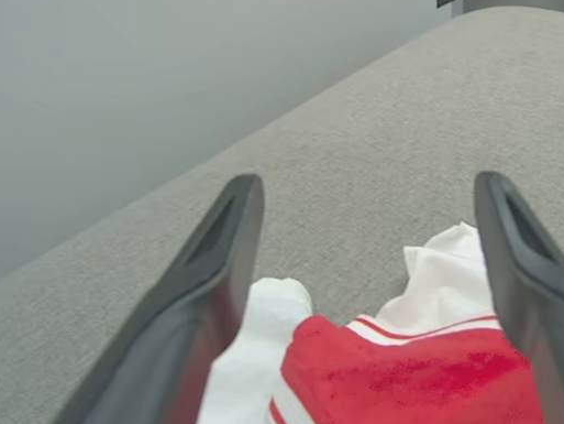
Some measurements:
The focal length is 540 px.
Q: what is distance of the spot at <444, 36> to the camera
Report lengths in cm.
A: 53.8
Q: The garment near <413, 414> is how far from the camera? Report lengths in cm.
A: 19.2
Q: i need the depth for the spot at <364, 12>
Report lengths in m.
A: 0.716
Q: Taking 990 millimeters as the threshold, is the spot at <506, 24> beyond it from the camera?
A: No
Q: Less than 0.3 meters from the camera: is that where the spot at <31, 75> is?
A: No
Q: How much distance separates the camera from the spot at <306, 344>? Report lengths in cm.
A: 22.5
